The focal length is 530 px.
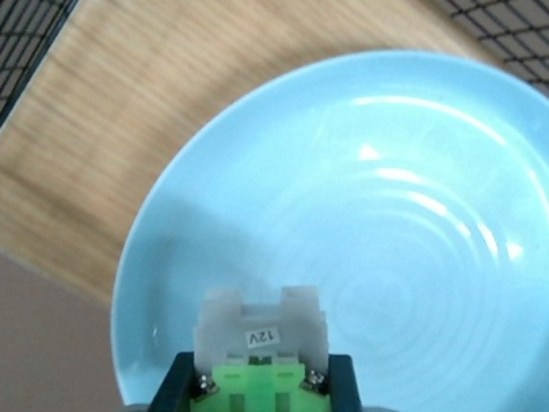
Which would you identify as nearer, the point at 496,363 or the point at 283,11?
the point at 283,11

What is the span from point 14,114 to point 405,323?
0.154 metres

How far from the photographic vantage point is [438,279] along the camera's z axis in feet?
0.632

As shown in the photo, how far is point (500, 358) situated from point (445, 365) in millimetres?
23

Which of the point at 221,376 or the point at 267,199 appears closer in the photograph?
the point at 221,376

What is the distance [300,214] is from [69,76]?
87mm

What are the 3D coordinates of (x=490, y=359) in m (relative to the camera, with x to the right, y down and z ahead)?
(0.085, 0.061, 0.204)

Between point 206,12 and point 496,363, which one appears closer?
point 206,12

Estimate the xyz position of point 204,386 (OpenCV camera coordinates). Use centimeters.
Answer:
(-1.9, 5.0, 14.5)

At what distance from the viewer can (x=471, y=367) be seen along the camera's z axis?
0.204 metres

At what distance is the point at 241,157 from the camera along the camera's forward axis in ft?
0.557

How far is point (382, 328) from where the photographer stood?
0.196 m

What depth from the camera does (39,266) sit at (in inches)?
7.26

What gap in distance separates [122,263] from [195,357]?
0.037 meters

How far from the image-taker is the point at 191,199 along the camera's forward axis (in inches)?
6.68

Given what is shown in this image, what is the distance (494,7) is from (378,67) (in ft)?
0.128

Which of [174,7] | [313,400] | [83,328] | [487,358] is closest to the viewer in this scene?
[313,400]

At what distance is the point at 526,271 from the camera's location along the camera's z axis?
0.195 metres

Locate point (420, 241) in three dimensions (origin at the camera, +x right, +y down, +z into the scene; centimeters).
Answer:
(5.3, 1.3, 18.8)

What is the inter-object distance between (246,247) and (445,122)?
7.9 cm

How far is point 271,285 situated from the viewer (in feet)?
0.609

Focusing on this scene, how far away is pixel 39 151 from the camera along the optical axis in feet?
0.573

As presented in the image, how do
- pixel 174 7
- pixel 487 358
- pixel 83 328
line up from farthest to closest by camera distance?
1. pixel 83 328
2. pixel 487 358
3. pixel 174 7
